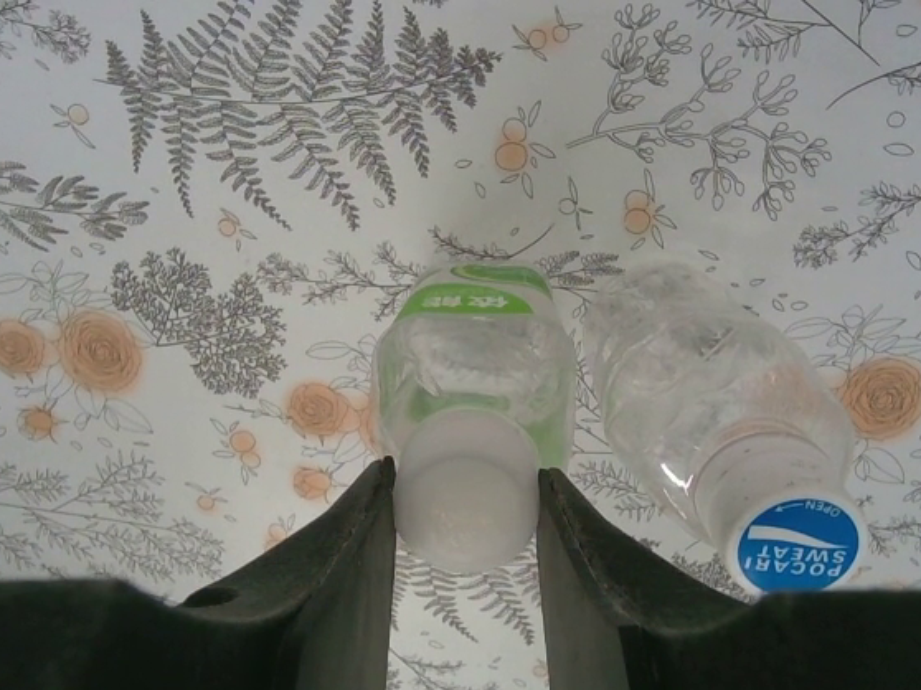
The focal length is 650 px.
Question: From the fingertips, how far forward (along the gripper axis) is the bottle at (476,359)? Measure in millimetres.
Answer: 32 millimeters

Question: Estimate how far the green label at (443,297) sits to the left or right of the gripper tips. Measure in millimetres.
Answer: Left by 8 millimeters

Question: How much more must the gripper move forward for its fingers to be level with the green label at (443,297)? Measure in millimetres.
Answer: 54 millimeters

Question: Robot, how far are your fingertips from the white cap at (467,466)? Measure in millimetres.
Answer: 14 millimeters

